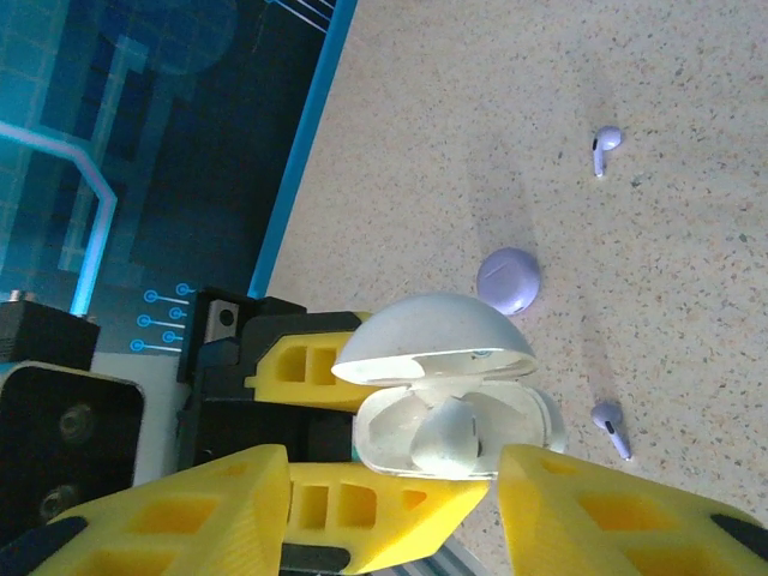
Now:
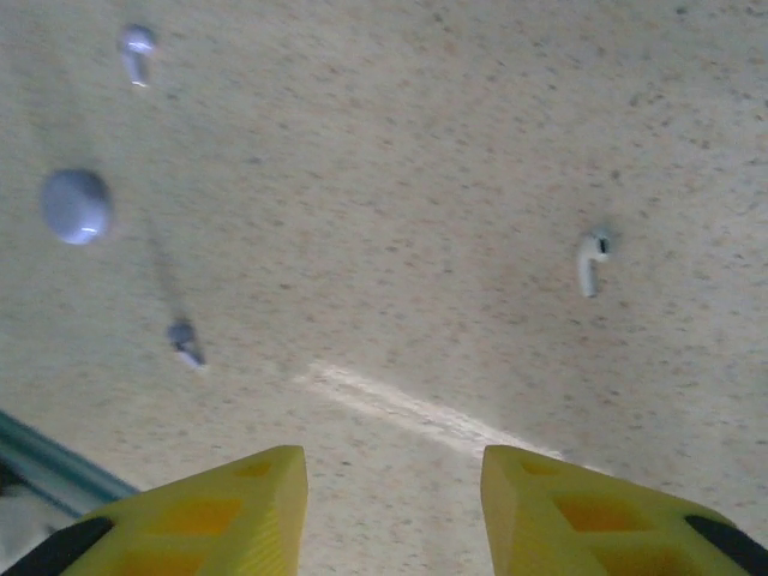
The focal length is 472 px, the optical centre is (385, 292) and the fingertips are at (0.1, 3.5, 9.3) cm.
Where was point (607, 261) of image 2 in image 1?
out of view
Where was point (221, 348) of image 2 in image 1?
[660, 440]
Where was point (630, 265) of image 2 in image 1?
out of view
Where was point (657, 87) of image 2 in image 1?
out of view
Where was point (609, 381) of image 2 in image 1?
out of view
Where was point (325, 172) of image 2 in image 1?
out of view
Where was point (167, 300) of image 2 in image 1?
[590, 378]
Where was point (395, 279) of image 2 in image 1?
out of view
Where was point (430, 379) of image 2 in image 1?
out of view
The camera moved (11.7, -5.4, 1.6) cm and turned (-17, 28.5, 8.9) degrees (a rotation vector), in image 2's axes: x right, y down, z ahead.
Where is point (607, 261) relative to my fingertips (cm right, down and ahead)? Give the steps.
Same point in image 1: out of view, so can't triangulate
Depth ≈ 21.2 cm
Right of the camera = (x - centre x) × depth / focal length = (607 - 385) × 21.2 / 472 = 10.0 cm
Down from the camera = (y - centre y) × depth / focal length = (261 - 292) × 21.2 / 472 = -1.4 cm
From the fingertips = (right, down, depth) - fingertips = (10.0, -1.4, 21.2) - (0.1, 3.5, 9.3) = (9.9, -4.9, 11.9) cm
Between the fingers? no
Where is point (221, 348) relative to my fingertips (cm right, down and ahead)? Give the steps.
Same point in image 1: (660, 440)
Lens distortion: small
With the camera's turn undone = (660, 440) rotated by (17, -28.5, -8.9) degrees = (400, 264)
Disparity in x = 400 - 221 = 179 px
Pixels from centre = 400 - 385 = 15 px
Depth = (focal length × move right - pixels from centre × move ahead) / disparity = (472 × 11.7 - 15 × 1.6) / 179 = (5522.4 - 24) / 179 = 5498.4 / 179 = 30.7 cm
Right of the camera = (x - centre x) × depth / focal length = (221 - 385) × 30.7 / 472 = -10.7 cm
Down from the camera = (y - centre y) × depth / focal length = (348 - 292) × 30.7 / 472 = 3.6 cm
From the fingertips = (right, down, depth) - fingertips = (-10.7, 3.6, 30.7) - (0.1, 3.5, 9.3) = (-10.8, 0.1, 21.4) cm
Between the fingers? no
